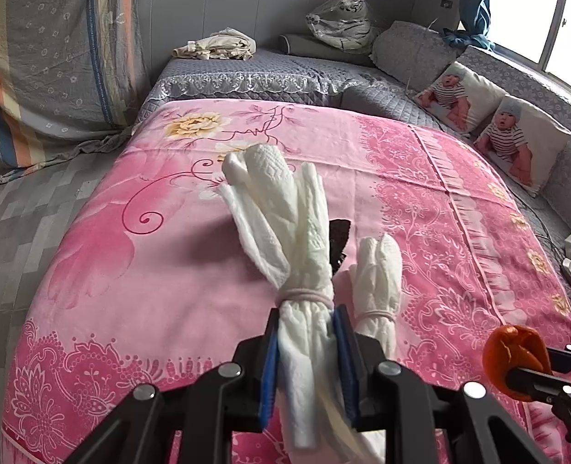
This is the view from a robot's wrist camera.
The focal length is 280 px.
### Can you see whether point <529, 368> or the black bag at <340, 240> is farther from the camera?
the black bag at <340, 240>

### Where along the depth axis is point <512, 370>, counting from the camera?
about 12.6 cm

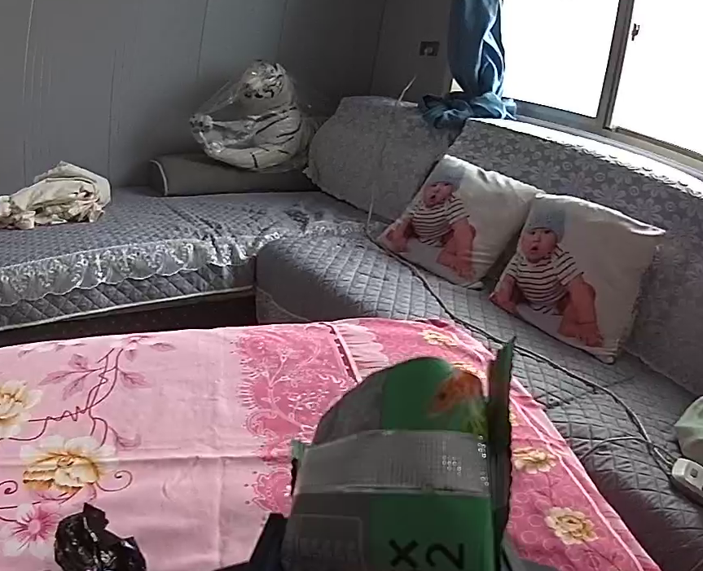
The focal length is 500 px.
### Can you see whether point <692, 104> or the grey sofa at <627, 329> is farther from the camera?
point <692, 104>

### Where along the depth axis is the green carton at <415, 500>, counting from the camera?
about 8.9 cm

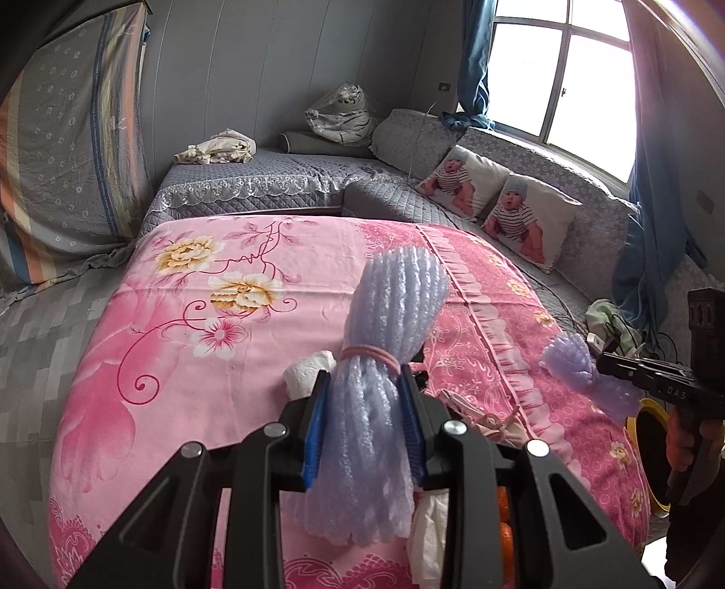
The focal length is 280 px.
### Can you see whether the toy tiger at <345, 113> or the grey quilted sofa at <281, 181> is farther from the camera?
the toy tiger

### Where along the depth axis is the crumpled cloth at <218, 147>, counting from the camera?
about 126.8 cm

